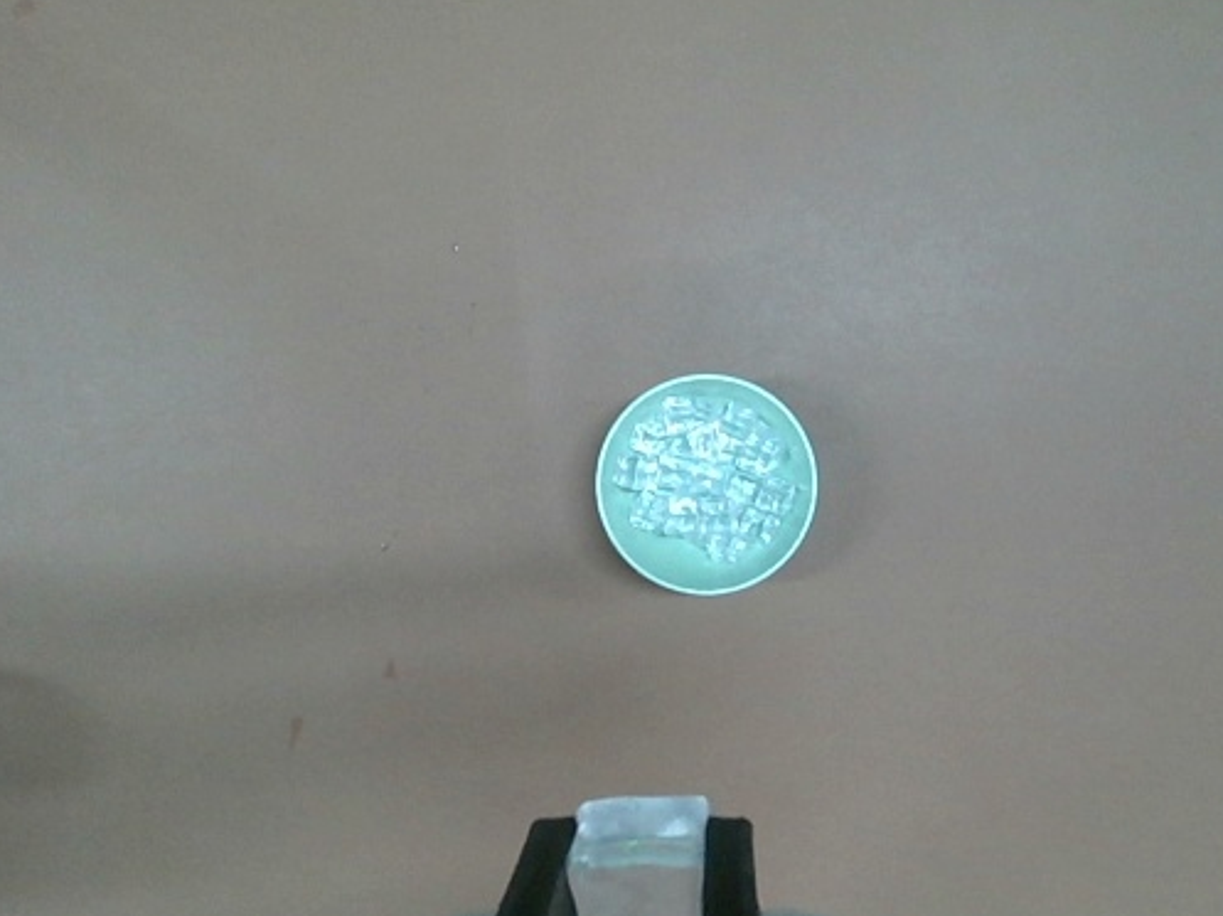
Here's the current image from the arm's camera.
Is the pale green bowl more than 20cm wide, edge to edge?
No.
